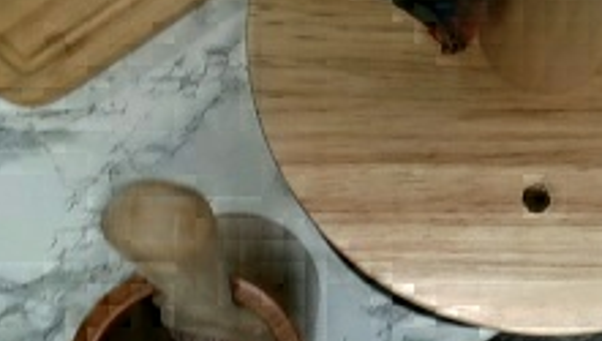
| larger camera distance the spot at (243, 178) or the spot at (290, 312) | The spot at (243, 178). |
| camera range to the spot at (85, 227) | 472 millimeters. |
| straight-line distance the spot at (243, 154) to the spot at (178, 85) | 50 millimeters. |
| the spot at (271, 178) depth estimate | 464 millimeters. |
